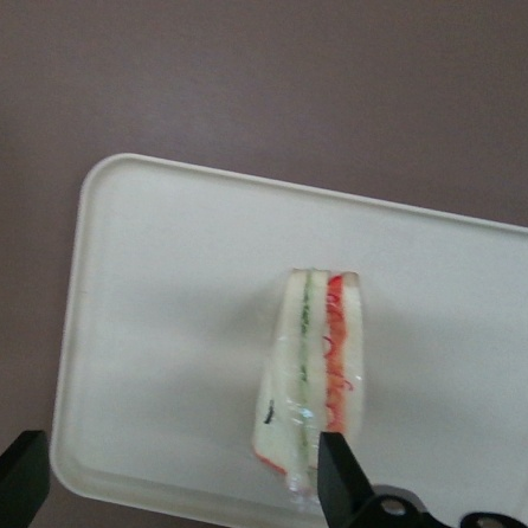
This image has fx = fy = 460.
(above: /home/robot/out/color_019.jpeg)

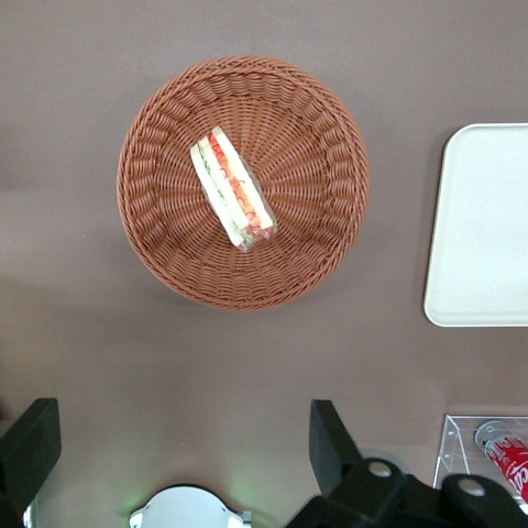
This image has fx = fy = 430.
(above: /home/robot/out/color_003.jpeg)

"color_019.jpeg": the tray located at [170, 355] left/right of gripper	Left.
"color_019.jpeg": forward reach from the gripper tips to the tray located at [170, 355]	0.18 m.
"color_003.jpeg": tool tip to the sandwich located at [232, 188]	0.33 m.
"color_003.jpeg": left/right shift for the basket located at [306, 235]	0.13 m right.
